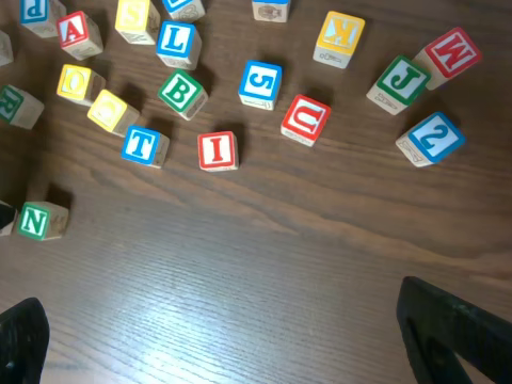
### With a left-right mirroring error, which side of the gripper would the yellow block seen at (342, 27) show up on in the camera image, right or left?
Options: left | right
left

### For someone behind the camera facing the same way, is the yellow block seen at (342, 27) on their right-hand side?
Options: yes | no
yes

